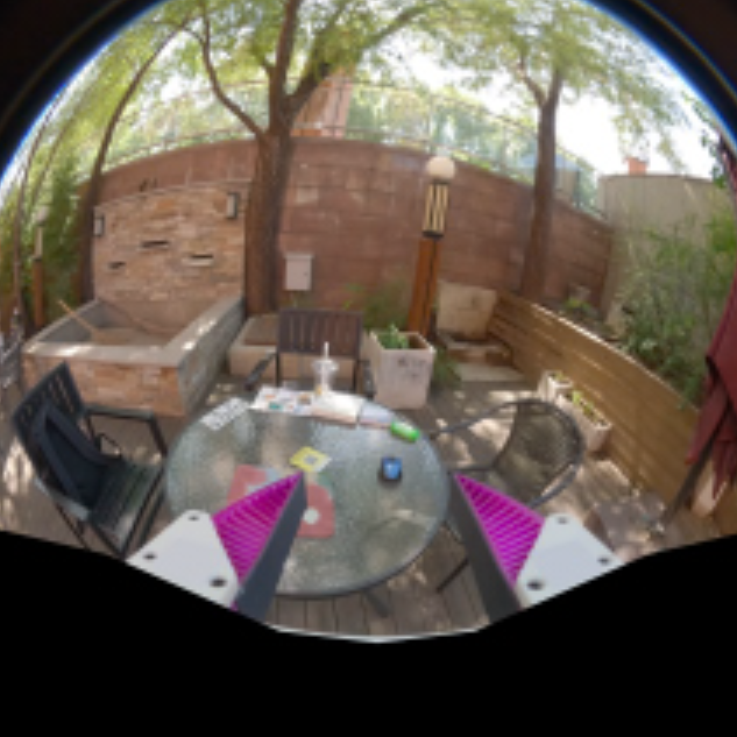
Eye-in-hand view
Query: For this image, determine the depth of the wall at [337, 228]. Report lengths in centimetres. Round it.
Result: 344 cm
Query: i need the depth for the bench at [609, 389]
Report lengths in centimetres. Round it.
Result: 203 cm
Query: Please tell me the depth of the spot at [144, 337] as seen from the camera. Report lengths in centimetres. Round it.
Result: 312 cm
Query: Report the depth value at the spot at [333, 623]. Report lengths in centimetres. Round it.
Result: 92 cm
Query: hey which is further back, the spot at [270, 305] or the deck at [406, 588]
Result: the spot at [270, 305]
